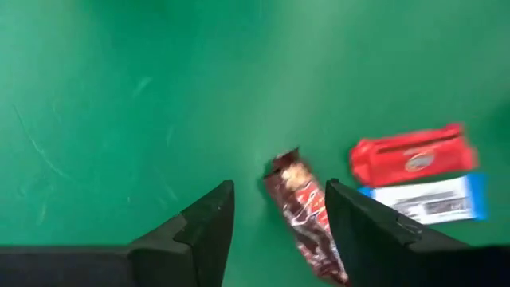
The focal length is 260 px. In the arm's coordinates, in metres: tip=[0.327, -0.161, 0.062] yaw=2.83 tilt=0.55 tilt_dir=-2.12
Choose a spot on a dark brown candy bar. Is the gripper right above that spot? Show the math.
Dark brown candy bar: at (303, 215)
Where the gripper would land: (258, 192)
Gap right in the picture ≈ 0.024 m
Gap up in the picture ≈ -0.014 m
Picture right, in the arm's axes = (cos(yaw), sin(yaw)) = (cos(2.83), sin(2.83)) = (-0.952, 0.307)
Picture up, in the arm's axes = (-sin(yaw), cos(yaw)) = (-0.307, -0.952)
Move = gap right · picture right + gap up · picture up = 0.024 · (-0.952, 0.307) + (-0.014) · (-0.307, -0.952) = (-0.019, 0.021) m
New position = tip + move = (0.327, -0.161) + (-0.019, 0.021) = (0.308, -0.140) m
Distance to move = √((-0.019)² + 0.021²) = 0.028 m
Lined up (within 0.02 m)? 0.028 ≥ 0.02, so no
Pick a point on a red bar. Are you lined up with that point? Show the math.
Red bar: at (413, 155)
Where the gripper would land: (258, 192)
Gap right in the picture ≈ 0.107 m
Gap up in the picture ≈ 0.024 m
Picture right, in the arm's axes = (cos(yaw), sin(yaw)) = (cos(2.83), sin(2.83)) = (-0.952, 0.307)
Picture up, in the arm's axes = (-sin(yaw), cos(yaw)) = (-0.307, -0.952)
Move = gap right · picture right + gap up · picture up = 0.107 · (-0.952, 0.307) + 0.024 · (-0.307, -0.952) = (-0.109, 0.010) m
New position = tip + move = (0.327, -0.161) + (-0.109, 0.010) = (0.218, -0.151) m
Distance to move = √((-0.109)² + 0.010²) = 0.109 m
Lined up (within 0.02 m)? 0.109 ≥ 0.02, so no
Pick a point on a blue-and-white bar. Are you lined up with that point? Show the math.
Blue-and-white bar: at (421, 198)
Where the gripper would land: (258, 192)
Gap right in the picture ≈ 0.110 m
Gap up in the picture ≈ -0.006 m
Picture right, in the arm's axes = (cos(yaw), sin(yaw)) = (cos(2.83), sin(2.83)) = (-0.952, 0.307)
Picture up, in the arm's axes = (-sin(yaw), cos(yaw)) = (-0.307, -0.952)
Move = gap right · picture right + gap up · picture up = 0.110 · (-0.952, 0.307) + (-0.006) · (-0.307, -0.952) = (-0.103, 0.039) m
New position = tip + move = (0.327, -0.161) + (-0.103, 0.039) = (0.224, -0.122) m
Distance to move = √((-0.103)² + 0.039²) = 0.110 m
Lined up (within 0.02 m)? 0.110 ≥ 0.02, so no
